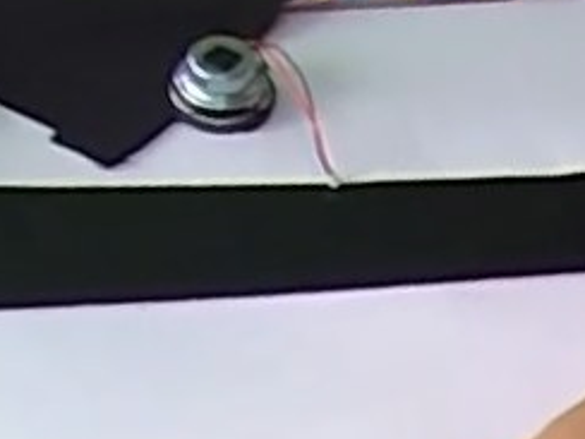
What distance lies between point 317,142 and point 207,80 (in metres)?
0.047

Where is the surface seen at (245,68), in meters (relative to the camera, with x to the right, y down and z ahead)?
(-0.016, -0.051, 0.464)

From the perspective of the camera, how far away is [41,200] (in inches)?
17.63

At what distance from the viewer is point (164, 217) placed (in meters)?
0.448

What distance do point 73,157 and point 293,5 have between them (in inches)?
4.29

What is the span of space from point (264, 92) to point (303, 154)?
0.088ft

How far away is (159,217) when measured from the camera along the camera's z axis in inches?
17.61

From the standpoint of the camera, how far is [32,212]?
17.59 inches

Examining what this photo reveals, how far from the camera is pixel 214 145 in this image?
459 millimetres

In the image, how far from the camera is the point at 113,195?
0.450 metres

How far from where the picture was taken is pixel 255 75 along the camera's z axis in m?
0.465

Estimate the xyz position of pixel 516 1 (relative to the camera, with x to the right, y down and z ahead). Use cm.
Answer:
(8.4, -8.2, 51.5)

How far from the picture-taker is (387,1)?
513 mm

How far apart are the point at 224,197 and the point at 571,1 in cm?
16.2

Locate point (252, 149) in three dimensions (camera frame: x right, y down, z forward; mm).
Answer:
(-13, -23, 461)

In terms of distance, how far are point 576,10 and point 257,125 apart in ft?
0.451

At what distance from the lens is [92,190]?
451 mm
